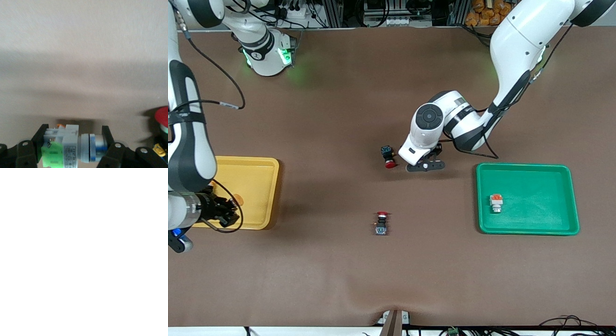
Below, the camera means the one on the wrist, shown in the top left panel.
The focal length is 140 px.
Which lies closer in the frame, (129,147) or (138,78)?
(138,78)

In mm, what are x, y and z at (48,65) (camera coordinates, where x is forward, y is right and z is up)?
(151, -40, 21)

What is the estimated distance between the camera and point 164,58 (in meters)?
0.149

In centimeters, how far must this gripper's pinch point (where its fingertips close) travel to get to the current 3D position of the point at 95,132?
2.7

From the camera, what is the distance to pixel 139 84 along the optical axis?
15.7cm

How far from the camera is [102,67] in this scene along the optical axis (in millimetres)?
152

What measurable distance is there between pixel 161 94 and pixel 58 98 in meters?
0.123

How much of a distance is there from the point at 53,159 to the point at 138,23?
6.29 inches

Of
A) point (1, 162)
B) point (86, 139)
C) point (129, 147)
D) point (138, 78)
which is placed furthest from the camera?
point (129, 147)

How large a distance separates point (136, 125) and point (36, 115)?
12.5cm

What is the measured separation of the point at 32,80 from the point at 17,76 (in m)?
0.017

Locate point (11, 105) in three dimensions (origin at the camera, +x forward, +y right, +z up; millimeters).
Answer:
(164, -88, -26)

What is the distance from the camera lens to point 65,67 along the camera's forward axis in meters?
0.152

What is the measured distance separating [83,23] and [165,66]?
0.332 feet

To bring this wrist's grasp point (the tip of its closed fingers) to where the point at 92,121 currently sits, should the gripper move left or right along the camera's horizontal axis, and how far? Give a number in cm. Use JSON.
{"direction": "right", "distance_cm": 2.1}

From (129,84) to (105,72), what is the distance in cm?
3.2

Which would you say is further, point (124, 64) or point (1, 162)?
point (124, 64)

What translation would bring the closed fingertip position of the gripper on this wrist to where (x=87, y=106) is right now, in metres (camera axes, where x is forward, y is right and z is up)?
(0.000, 0.015, 0.037)

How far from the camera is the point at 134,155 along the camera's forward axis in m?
0.107

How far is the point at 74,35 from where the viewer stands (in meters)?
0.143

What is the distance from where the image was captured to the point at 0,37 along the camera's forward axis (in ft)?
0.476

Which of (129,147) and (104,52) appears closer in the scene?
(104,52)

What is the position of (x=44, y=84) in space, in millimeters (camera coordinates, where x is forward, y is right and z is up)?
(157, -46, -1)

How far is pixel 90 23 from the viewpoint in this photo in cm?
14.0

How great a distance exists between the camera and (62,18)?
13.9 cm

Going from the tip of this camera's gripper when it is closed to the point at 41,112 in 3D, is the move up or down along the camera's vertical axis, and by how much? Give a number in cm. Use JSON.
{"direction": "up", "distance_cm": 2.9}

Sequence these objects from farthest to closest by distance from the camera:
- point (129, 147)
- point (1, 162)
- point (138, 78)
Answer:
point (129, 147)
point (138, 78)
point (1, 162)
